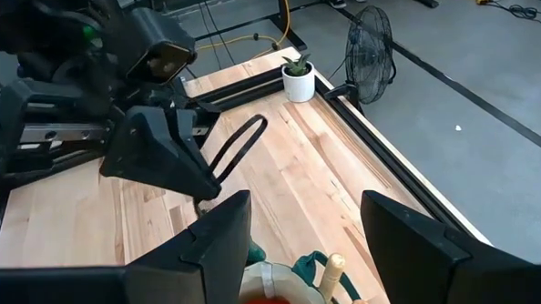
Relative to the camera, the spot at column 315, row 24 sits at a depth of 9 feet.
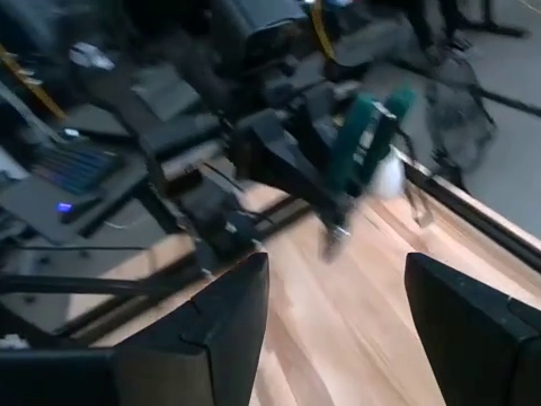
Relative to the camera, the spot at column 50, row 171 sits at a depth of 4 feet.
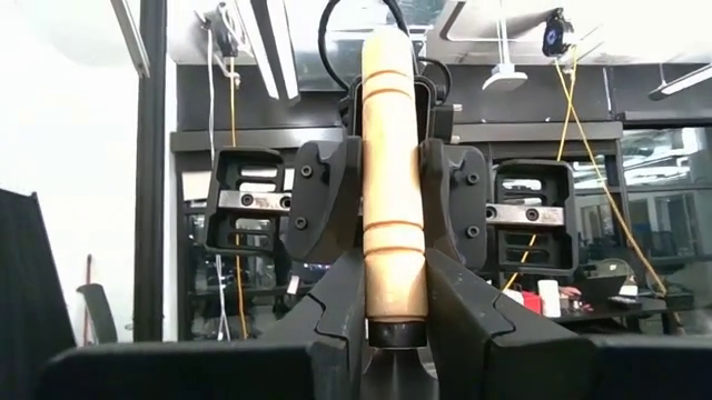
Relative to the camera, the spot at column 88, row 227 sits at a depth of 11 feet.
